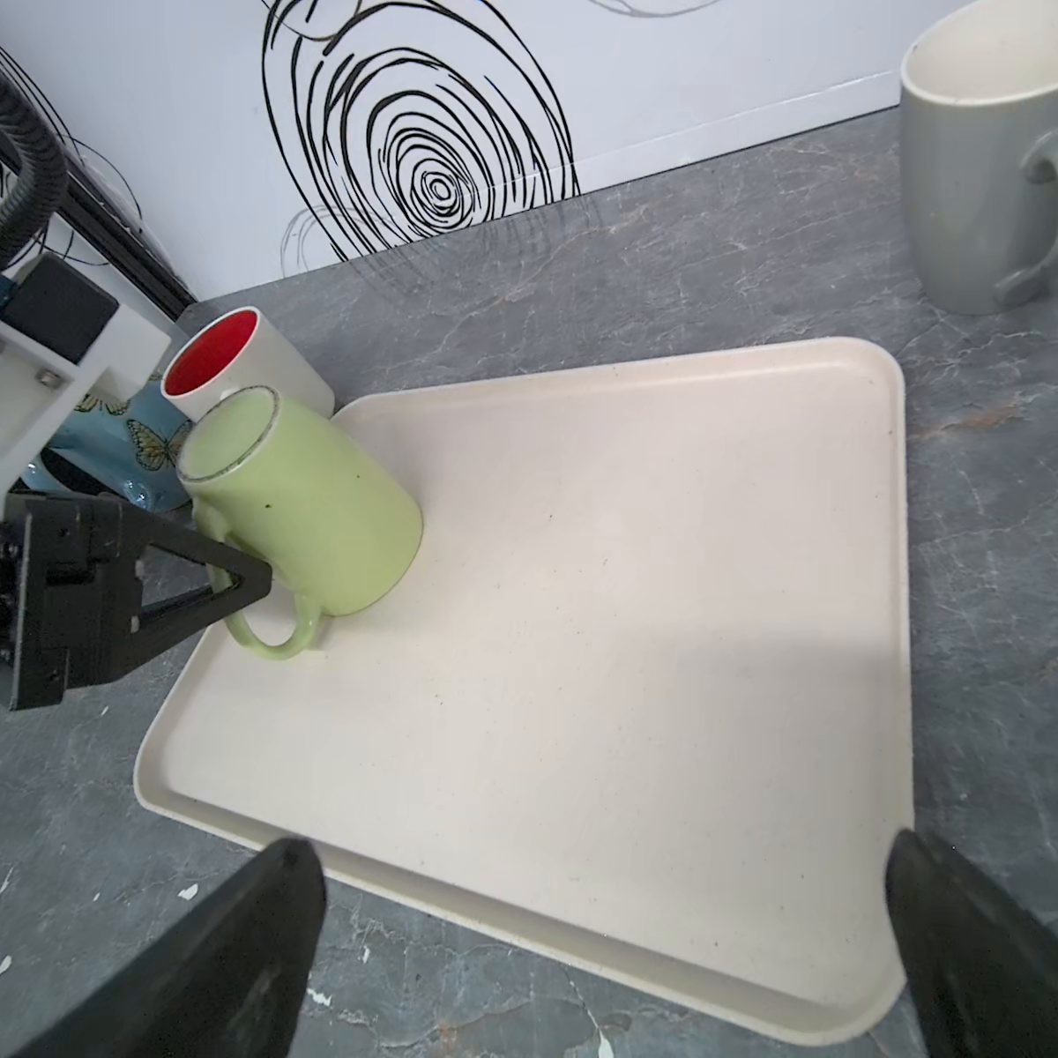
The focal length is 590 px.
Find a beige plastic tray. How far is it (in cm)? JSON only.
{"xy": [588, 747], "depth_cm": 24.6}
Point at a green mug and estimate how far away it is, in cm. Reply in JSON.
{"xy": [294, 497], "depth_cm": 28.0}
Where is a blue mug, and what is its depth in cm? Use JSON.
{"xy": [118, 438], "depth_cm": 42.6}
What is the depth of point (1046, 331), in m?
0.273
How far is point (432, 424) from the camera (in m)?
0.410
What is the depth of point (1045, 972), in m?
0.064
